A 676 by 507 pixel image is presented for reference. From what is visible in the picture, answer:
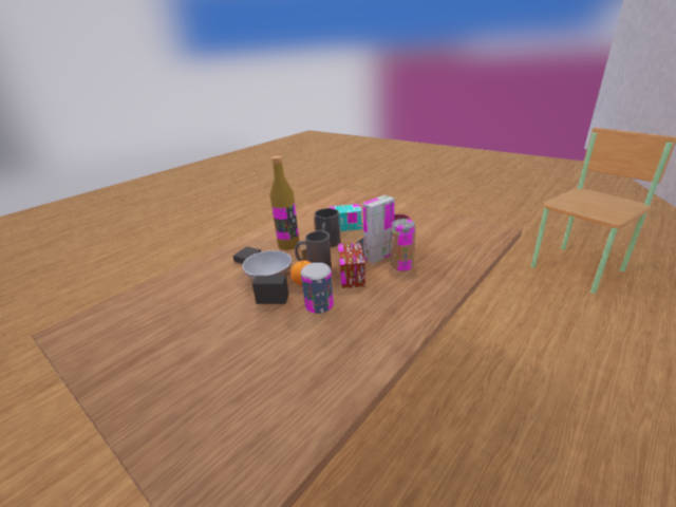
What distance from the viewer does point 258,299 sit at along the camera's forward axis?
976 mm

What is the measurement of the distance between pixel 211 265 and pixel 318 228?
359mm

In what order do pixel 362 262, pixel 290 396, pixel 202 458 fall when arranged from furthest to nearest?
pixel 362 262 → pixel 290 396 → pixel 202 458

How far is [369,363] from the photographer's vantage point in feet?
2.555

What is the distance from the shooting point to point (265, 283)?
3.117ft

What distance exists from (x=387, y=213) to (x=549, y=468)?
1.129m

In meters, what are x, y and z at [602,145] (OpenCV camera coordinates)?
(1.626, -0.665, 2.282)

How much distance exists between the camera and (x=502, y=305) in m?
2.177

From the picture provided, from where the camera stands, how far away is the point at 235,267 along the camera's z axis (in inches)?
45.60

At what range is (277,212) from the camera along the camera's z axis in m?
1.176

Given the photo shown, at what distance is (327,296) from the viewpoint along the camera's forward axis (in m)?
0.917

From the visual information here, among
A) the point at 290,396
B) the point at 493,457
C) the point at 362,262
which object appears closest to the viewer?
the point at 290,396

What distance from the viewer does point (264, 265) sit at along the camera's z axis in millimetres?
1141

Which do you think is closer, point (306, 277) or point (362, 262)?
point (306, 277)

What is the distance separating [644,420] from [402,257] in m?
1.316

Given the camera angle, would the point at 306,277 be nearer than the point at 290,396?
No

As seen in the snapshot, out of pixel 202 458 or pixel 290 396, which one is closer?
pixel 202 458

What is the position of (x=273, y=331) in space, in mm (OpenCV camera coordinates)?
(-155, 185, 887)

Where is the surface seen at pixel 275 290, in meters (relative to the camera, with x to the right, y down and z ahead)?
(-0.162, 0.097, 0.958)

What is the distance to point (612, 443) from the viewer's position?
55.98 inches

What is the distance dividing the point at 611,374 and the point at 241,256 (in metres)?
1.732

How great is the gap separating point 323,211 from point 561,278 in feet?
6.187

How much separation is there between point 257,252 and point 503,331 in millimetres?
1460
